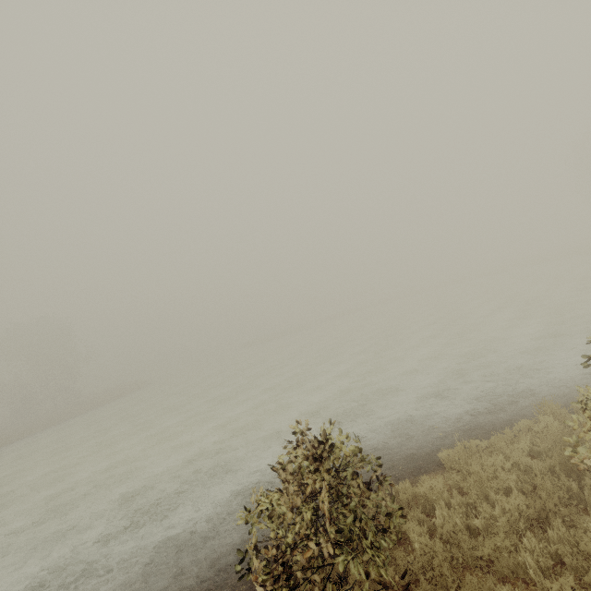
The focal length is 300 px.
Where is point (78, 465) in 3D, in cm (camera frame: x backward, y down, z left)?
(-1630, 940, 1199)

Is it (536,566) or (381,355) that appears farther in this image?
(381,355)

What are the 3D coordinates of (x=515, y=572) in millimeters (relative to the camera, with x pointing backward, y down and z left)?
(-4121, 3857, -3072)

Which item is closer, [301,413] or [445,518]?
[445,518]

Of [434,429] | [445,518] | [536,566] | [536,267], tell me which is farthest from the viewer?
[536,267]

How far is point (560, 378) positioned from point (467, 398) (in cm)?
282

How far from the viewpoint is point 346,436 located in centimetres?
443

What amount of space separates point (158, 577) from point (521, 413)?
9.62 metres

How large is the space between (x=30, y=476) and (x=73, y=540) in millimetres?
12380

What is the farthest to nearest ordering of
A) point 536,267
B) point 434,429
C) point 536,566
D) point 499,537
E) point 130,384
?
1. point 130,384
2. point 536,267
3. point 434,429
4. point 499,537
5. point 536,566

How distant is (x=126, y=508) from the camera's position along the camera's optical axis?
9789 millimetres

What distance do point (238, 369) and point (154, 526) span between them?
26398 millimetres

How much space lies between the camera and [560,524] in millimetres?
4391

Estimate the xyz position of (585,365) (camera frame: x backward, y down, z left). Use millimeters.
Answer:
(-4512, 1064, -4434)

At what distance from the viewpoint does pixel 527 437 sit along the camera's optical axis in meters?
6.62

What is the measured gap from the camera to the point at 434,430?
852 centimetres

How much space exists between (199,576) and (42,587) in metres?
4.53

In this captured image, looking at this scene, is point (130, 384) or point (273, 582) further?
point (130, 384)

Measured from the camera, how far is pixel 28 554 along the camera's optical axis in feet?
29.0

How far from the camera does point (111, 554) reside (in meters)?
7.54
